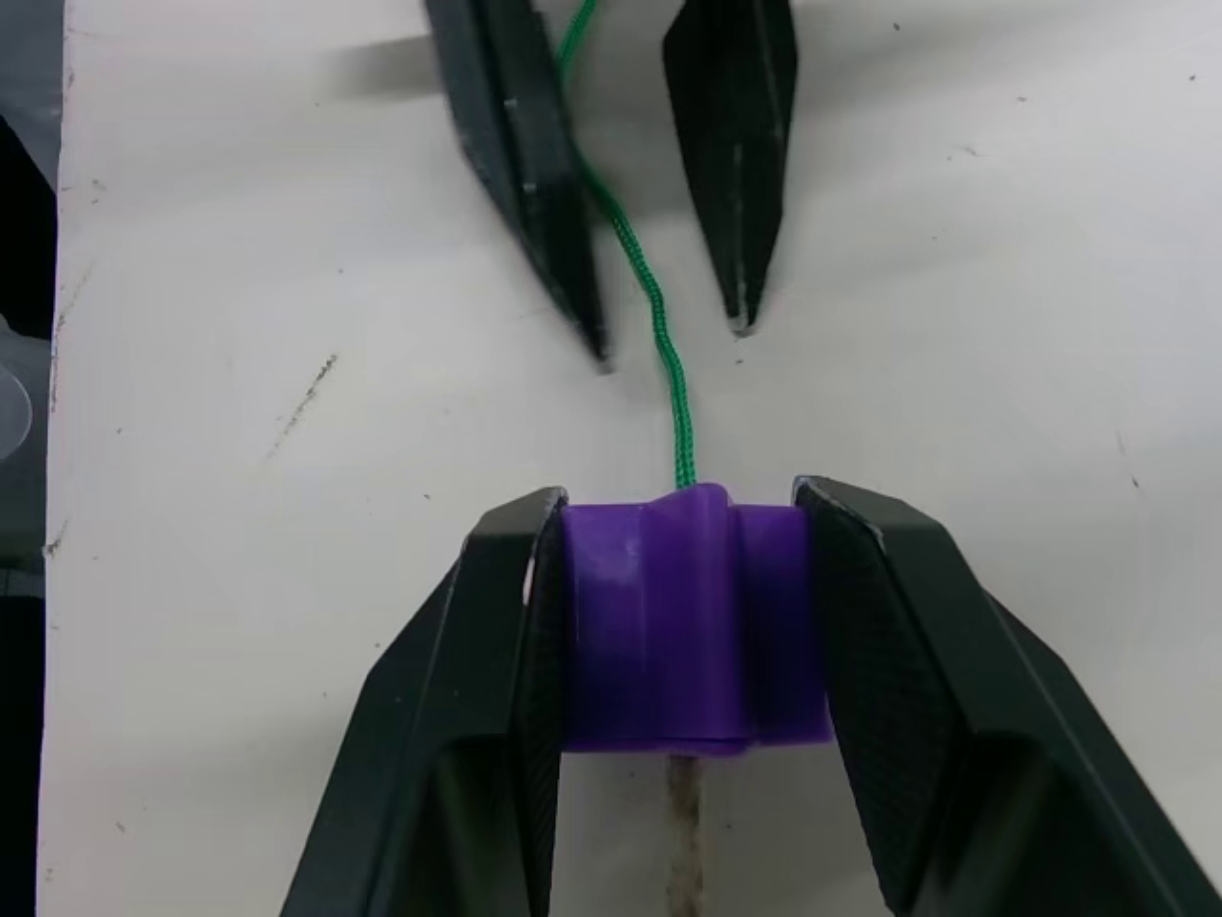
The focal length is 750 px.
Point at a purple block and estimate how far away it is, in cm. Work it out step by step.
Position in the image: (694, 654)
Endpoints: (695, 486), (698, 753)
Apparent size = √((698 − 695)² + (753 − 486)²) = 267 px
Actual size ≈ 2.9 cm
Distance from the camera = focal length × actual size ÷ apparent size = 750 × 2.9 ÷ 267 = 8.1 cm
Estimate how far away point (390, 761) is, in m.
0.057
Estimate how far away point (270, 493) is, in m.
0.117
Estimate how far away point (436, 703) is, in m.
0.060
